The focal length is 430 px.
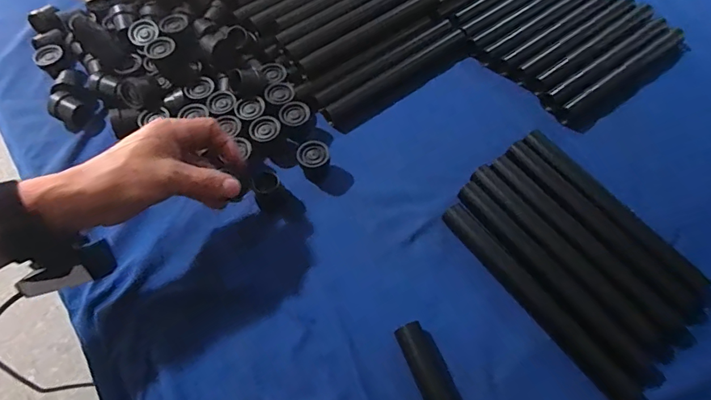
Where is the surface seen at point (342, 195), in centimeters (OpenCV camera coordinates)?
(-1.5, -0.5, 47.6)

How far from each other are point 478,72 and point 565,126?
0.430 feet

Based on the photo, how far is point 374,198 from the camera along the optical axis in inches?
18.62

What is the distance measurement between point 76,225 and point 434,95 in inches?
16.38

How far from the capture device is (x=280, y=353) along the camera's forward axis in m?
0.394

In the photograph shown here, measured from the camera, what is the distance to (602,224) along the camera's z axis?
1.404 feet

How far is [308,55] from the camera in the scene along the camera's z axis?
53.6cm

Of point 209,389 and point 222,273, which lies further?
point 222,273

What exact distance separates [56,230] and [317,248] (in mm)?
226

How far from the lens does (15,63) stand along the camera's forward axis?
1.934 ft

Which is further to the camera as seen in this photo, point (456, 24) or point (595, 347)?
point (456, 24)

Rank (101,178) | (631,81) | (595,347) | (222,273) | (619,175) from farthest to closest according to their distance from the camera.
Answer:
(631,81) > (619,175) > (222,273) > (595,347) > (101,178)

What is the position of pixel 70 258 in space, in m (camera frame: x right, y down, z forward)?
(-0.237, 0.049, 0.354)

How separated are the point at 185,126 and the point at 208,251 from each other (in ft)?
0.446

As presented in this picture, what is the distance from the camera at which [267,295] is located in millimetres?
421

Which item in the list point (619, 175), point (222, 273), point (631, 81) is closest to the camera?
point (222, 273)

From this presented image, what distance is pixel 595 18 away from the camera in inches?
23.10

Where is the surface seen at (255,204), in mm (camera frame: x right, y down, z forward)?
(-110, 5, 468)

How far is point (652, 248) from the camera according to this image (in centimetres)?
40.3

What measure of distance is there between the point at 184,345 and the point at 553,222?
1.250 ft

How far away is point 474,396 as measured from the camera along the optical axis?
0.374m

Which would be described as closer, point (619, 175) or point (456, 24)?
point (619, 175)

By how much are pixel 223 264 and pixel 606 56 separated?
0.534m
